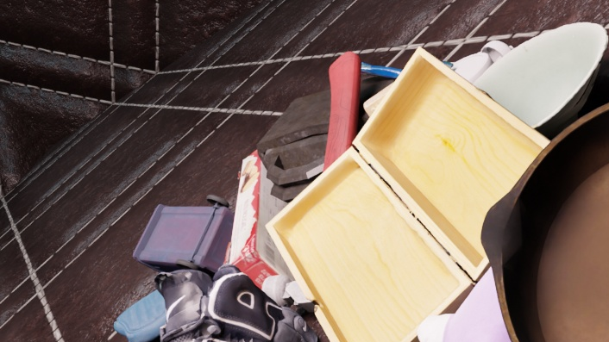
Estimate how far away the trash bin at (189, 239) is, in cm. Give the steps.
Opposite edges: (140, 237), (231, 237)
Real size ≈ 11.8 cm
Size in pixels = 231 − 140 = 91 px
Focal length ≈ 790 px
Distance from the camera = focal length × real size / size in pixels = 790 × 11.8 / 91 = 102.4 cm
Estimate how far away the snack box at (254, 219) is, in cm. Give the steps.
Opposite edges: (252, 152), (261, 284)
Real size ≈ 16.5 cm
Size in pixels = √((261 − 252)² + (284 − 152)²) = 132 px
Distance from the camera = focal length × real size / size in pixels = 790 × 16.5 / 132 = 98.8 cm
